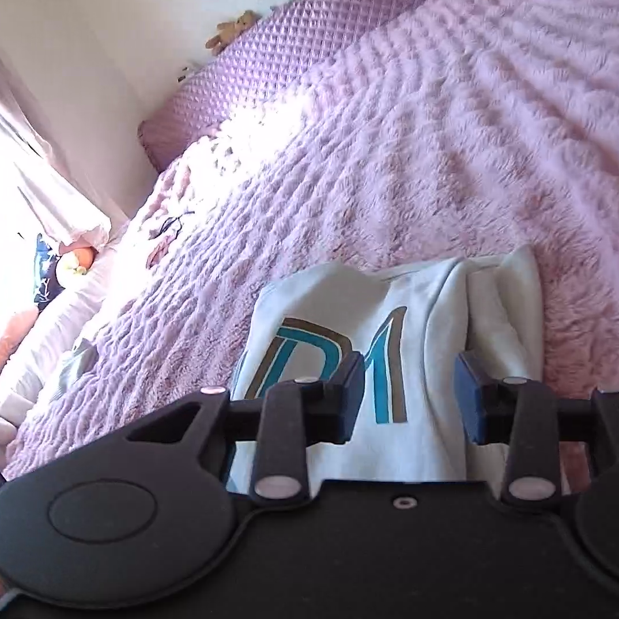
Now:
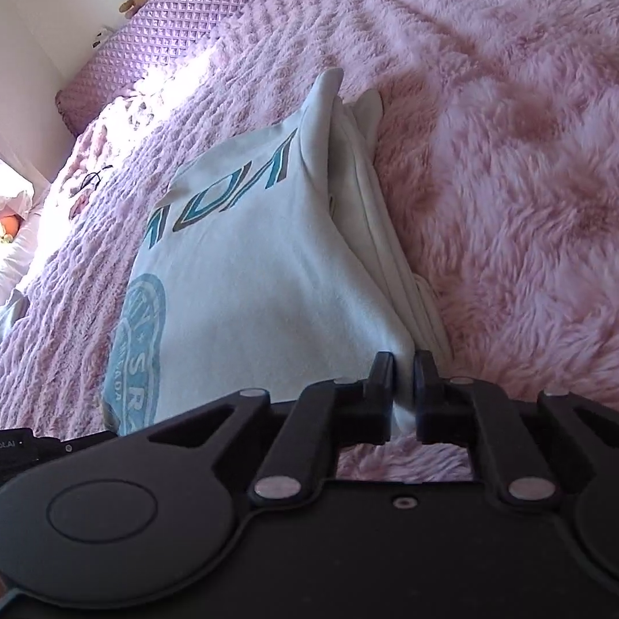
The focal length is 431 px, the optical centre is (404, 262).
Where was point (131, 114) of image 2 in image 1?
[216, 158]
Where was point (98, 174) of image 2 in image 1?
[180, 219]
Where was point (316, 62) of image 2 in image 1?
[436, 162]
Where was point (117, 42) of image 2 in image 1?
[204, 80]
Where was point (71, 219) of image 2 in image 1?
[148, 268]
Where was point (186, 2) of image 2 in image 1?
[275, 43]
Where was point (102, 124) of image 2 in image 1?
[186, 164]
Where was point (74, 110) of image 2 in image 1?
[157, 144]
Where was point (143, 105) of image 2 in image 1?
[229, 150]
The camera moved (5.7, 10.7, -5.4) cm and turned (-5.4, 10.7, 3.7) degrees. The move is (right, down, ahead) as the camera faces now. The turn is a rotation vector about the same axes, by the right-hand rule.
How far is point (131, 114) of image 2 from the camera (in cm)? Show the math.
In image 1: (216, 158)
Lens distortion: too large to triangulate
Depth by eye ≈ 144.8 cm
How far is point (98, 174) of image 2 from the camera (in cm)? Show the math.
In image 1: (180, 219)
Lens distortion: too large to triangulate
Depth by eye ≈ 131.5 cm
